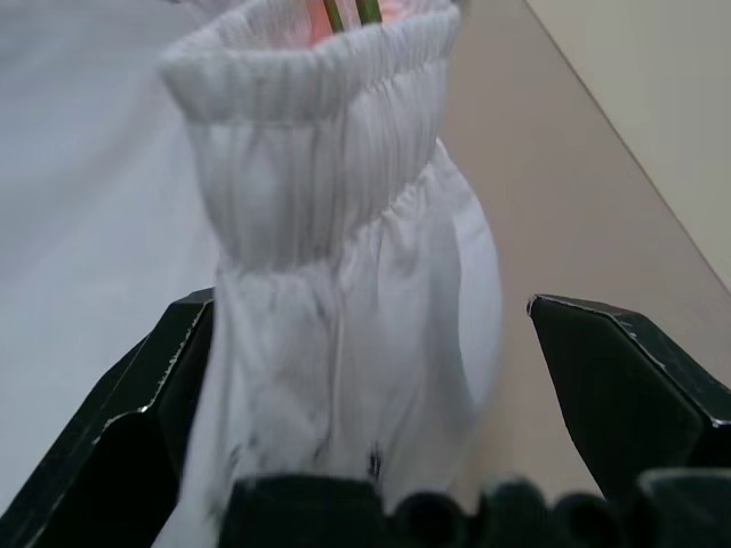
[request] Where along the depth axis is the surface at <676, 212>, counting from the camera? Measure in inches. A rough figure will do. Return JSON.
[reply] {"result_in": 12}
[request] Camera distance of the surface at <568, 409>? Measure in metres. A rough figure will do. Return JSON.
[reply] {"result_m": 0.09}
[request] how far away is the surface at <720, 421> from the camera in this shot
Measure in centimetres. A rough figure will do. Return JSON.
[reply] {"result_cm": 6}
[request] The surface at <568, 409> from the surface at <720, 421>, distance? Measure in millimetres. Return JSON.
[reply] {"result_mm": 30}
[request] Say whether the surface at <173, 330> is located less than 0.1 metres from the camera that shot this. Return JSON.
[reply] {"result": true}
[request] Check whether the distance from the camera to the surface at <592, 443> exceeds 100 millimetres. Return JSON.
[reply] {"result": false}
